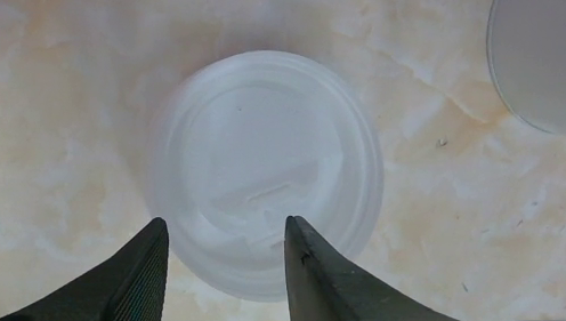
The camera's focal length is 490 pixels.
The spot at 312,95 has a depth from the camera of 0.20 m.
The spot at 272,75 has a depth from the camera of 0.19 m.
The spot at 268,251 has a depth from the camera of 0.20 m.
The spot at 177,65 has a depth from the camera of 0.21 m.
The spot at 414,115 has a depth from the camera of 0.24 m.
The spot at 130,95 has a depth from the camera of 0.20 m.
